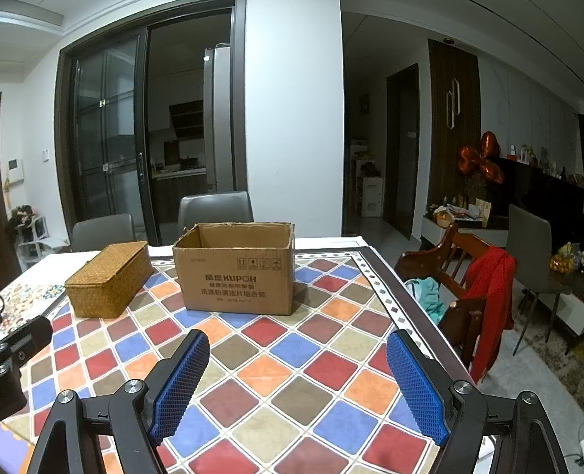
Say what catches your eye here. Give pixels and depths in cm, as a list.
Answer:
- box (236,268): 48.5 cm
- basket (110,279): 48.8 cm
- red garment (490,302): 57.6 cm

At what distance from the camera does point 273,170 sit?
5.225ft

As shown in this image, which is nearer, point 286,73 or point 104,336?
point 104,336

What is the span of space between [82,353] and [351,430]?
0.52 m

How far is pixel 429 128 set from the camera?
227.8 cm

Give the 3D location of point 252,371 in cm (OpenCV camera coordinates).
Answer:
(-6.5, 21.3, 38.0)

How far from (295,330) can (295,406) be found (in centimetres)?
17.4

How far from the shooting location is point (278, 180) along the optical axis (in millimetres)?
1616

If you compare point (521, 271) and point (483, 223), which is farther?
point (483, 223)

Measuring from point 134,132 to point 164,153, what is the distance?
2389 millimetres

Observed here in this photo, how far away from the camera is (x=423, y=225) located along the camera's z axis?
253.5 centimetres

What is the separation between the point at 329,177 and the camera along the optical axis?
163.1 centimetres

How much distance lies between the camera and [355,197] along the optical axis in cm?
377.9

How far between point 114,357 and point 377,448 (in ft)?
1.53

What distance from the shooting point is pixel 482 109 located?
6.910ft

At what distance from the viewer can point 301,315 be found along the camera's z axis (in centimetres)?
52.3

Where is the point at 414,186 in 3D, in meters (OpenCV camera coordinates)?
(1.413, -0.610, 2.808)

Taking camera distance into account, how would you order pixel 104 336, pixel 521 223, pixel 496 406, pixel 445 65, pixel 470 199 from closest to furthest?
pixel 496 406, pixel 104 336, pixel 521 223, pixel 445 65, pixel 470 199
